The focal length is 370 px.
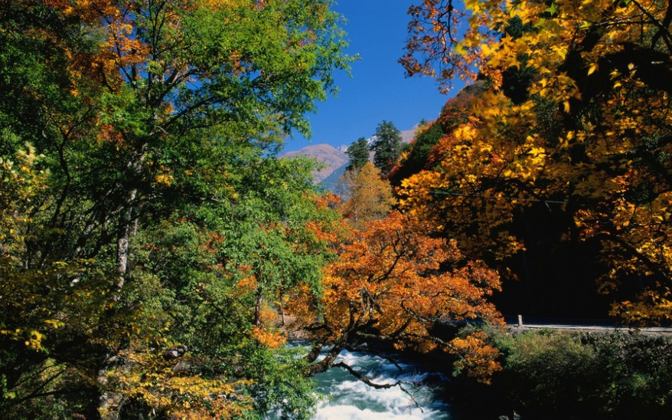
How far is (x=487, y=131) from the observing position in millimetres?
2483

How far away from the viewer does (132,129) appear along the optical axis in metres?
5.06

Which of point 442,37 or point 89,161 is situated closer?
point 442,37

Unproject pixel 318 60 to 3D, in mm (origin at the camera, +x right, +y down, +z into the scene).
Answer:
(-294, -2425, 6005)

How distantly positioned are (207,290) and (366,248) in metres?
4.85

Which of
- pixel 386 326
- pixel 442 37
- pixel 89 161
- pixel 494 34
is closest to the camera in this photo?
pixel 494 34

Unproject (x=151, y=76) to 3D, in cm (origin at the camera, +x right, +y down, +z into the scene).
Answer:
(-332, -241, 663)

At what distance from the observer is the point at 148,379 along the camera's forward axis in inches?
229

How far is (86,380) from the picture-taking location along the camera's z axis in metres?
5.22

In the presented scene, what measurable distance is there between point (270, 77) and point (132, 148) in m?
2.34

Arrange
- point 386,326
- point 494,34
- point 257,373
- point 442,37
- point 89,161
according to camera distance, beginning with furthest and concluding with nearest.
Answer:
point 386,326 → point 257,373 → point 89,161 → point 442,37 → point 494,34

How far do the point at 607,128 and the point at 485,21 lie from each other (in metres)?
2.55

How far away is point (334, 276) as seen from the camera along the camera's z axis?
11.6 metres

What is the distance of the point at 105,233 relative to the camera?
6187 millimetres

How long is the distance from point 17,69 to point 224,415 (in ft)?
20.3

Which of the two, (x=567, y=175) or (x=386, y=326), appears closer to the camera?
(x=567, y=175)

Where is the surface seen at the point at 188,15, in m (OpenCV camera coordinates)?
(-2.29, -3.01, 5.70)

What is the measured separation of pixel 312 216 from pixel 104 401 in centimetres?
536

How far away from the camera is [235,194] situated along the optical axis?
585cm

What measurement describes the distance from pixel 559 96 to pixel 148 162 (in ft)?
18.0

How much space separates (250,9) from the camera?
5971 millimetres

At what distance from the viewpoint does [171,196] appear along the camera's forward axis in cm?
552

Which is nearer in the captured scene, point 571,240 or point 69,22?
point 571,240
